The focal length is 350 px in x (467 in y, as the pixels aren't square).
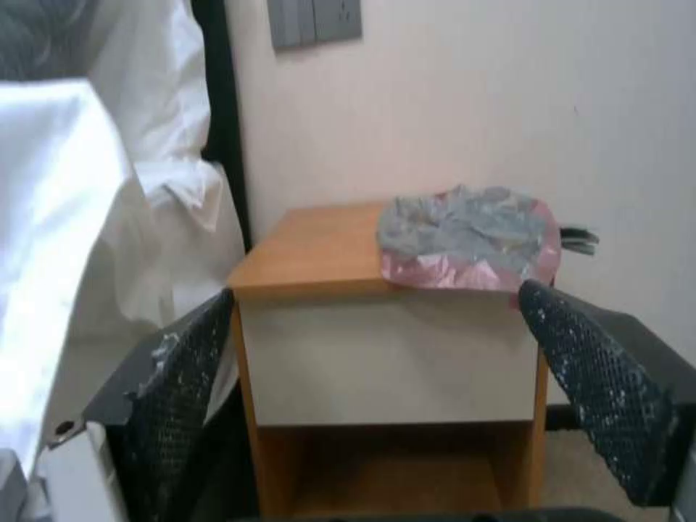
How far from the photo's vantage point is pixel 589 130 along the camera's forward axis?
665mm

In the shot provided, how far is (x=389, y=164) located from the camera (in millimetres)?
710

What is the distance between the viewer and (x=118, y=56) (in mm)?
502

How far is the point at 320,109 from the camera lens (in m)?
0.70

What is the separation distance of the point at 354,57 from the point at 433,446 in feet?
1.97

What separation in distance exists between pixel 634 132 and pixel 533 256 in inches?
18.74

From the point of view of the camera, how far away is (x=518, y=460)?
520mm

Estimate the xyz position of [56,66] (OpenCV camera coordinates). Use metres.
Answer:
(-0.351, -0.179, 0.421)

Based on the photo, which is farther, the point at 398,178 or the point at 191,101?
the point at 398,178

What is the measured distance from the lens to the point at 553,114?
66.3 cm

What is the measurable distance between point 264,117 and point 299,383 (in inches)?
16.84

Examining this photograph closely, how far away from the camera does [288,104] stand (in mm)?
699

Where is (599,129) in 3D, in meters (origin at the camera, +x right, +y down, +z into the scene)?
(0.476, -0.192, 0.663)

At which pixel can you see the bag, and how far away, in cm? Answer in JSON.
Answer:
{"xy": [470, 239], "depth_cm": 41.2}

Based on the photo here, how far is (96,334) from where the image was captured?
246 millimetres

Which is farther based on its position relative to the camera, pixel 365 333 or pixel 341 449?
pixel 341 449

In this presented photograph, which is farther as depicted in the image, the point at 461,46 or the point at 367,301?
the point at 461,46

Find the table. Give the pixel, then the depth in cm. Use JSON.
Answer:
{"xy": [320, 246], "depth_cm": 52.2}

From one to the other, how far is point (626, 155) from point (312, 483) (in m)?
0.77
